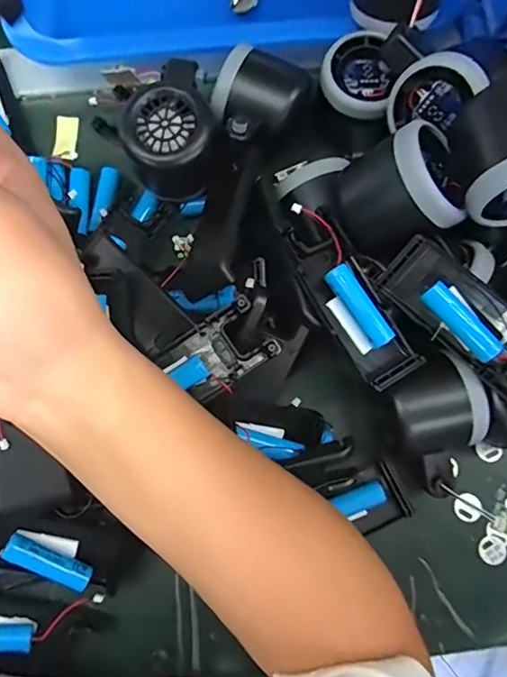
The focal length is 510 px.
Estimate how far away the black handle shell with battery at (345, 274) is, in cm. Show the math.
Edges: (276, 201), (398, 380)
Actual size ≈ 12.4 cm
Size in pixels = √((398 - 276)² + (380 - 201)²) = 217 px
Depth = focal length × actual size / size in pixels = 510 × 12.4 / 217 = 29.1 cm
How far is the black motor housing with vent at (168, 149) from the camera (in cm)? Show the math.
Edges: (168, 83), (168, 200)
Actual size ≈ 7.5 cm
Size in pixels = 200 - 83 = 117 px
Depth = focal length × actual size / size in pixels = 510 × 7.5 / 117 = 32.7 cm
